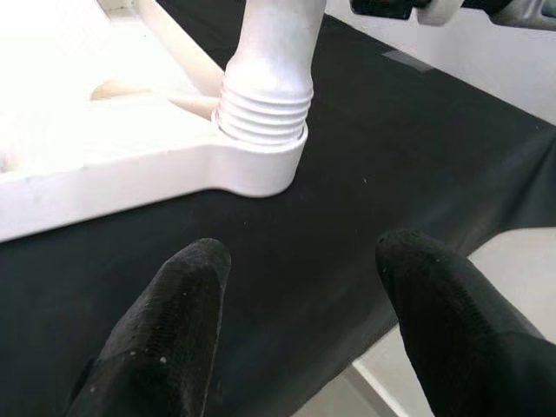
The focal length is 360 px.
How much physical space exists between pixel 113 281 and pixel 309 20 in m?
0.151

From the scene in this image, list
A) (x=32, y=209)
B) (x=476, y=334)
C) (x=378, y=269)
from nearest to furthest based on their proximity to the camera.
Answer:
(x=476, y=334) → (x=378, y=269) → (x=32, y=209)

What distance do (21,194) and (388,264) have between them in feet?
0.521

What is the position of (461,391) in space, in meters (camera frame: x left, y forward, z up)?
(-0.032, 0.064, -0.033)

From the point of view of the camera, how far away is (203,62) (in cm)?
28.5

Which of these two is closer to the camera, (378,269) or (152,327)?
(152,327)

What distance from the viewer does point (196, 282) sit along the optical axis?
0.078 meters

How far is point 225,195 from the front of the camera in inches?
8.38

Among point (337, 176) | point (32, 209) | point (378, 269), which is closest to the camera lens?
point (378, 269)

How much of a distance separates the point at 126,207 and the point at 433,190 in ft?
0.653

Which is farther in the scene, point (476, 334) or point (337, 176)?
point (337, 176)

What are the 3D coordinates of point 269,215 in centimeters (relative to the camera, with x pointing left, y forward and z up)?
(0.7, 20.5, -0.4)

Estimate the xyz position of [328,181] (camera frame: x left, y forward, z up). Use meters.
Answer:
(-0.030, 0.236, 0.018)

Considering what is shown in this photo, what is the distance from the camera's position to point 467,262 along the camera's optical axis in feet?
0.255

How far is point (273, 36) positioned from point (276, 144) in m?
0.053

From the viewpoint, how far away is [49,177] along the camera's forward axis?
0.520 feet

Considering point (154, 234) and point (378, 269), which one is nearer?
point (378, 269)

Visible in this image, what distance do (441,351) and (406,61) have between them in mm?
423

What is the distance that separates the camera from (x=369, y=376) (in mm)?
782

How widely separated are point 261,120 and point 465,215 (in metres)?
0.169

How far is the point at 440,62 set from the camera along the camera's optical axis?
0.419 meters

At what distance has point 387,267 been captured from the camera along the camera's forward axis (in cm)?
9.5

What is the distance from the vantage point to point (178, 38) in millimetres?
312
